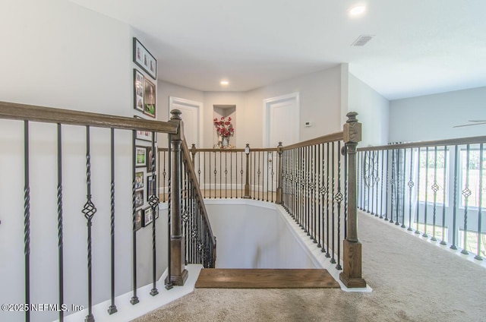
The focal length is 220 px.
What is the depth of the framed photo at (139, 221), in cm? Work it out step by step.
Endpoints: (139, 209), (138, 230)
Real size ≈ 26.2 cm
Apparent size = √((139 − 138)² + (230 − 209)²) = 21 px
Distance = focal length × real size / apparent size = 220 × 26.2 / 21 = 274.5 cm
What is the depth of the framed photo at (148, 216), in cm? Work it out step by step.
Endpoints: (147, 207), (147, 225)
Real size ≈ 23.8 cm
Apparent size = 225 − 207 = 18 px
Distance = focal length × real size / apparent size = 220 × 23.8 / 18 = 290.9 cm
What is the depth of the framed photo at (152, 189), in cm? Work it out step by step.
Endpoints: (149, 175), (148, 200)
Real size ≈ 33.7 cm
Apparent size = √((149 − 148)² + (200 − 175)²) = 25 px
Distance = focal length × real size / apparent size = 220 × 33.7 / 25 = 296.6 cm
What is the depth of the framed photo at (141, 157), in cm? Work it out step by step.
Endpoints: (140, 146), (140, 166)
Real size ≈ 25.4 cm
Apparent size = 166 − 146 = 20 px
Distance = focal length × real size / apparent size = 220 × 25.4 / 20 = 279.4 cm
